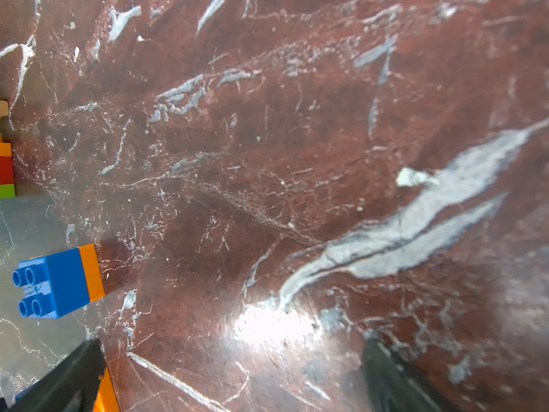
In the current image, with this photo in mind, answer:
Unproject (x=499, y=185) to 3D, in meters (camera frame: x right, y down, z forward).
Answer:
(0.063, -0.006, 0.089)

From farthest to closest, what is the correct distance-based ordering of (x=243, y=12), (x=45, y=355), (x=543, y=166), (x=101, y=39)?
(x=45, y=355) > (x=101, y=39) > (x=243, y=12) > (x=543, y=166)

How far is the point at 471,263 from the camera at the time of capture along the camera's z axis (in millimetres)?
93

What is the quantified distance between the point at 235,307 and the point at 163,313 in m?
0.046

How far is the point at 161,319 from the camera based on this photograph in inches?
5.55

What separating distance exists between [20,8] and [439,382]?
0.291m

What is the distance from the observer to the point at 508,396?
95 mm

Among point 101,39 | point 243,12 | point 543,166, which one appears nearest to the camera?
point 543,166

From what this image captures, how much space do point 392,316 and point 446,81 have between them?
0.072 meters

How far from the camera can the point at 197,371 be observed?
0.446 feet

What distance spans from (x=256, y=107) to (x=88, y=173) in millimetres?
114

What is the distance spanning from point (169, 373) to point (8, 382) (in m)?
0.217

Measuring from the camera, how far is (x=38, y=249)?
177mm

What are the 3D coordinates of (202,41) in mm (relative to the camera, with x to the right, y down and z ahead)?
(-32, -67, 113)

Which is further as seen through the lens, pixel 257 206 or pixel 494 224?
pixel 257 206

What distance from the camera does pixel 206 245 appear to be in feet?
0.411

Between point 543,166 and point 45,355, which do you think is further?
point 45,355

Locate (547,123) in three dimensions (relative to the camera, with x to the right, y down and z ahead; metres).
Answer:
(0.071, -0.020, 0.084)

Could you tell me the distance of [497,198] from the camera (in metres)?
0.089

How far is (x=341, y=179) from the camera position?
10.2 cm

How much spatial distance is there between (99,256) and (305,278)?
0.416 ft

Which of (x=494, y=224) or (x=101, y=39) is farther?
(x=101, y=39)

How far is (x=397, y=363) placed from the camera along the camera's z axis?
8.7 cm
